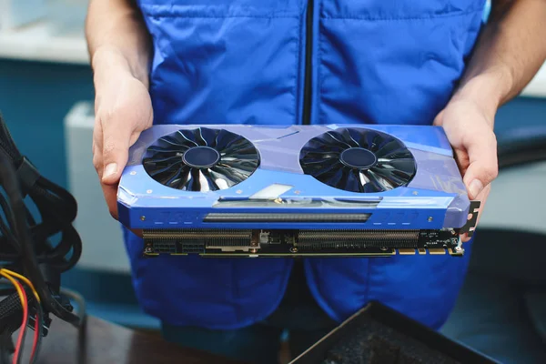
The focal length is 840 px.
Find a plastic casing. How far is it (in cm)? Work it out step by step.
Location: (284, 168)
Endpoints: (120, 187), (461, 182)
Size in the image = √((461 − 120)² + (187 − 182)²) = 341 px
True size ≈ 26.9 cm
Depth = focal length × true size / size in the image = 840 × 26.9 / 341 = 66.3 cm
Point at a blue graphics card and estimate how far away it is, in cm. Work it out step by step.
Location: (296, 190)
Endpoints: (118, 190), (476, 201)
Size in the image = √((476 − 118)² + (201 − 190)²) = 358 px
True size ≈ 28.6 cm
Depth = focal length × true size / size in the image = 840 × 28.6 / 358 = 67.1 cm
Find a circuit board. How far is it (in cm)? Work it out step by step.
Location: (301, 243)
Endpoints: (146, 243), (460, 243)
Size in the image = 460 − 146 = 314 px
True size ≈ 25.1 cm
Depth = focal length × true size / size in the image = 840 × 25.1 / 314 = 67.1 cm
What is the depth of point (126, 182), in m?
0.667
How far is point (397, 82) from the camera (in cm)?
77.1
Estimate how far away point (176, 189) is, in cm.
65.7
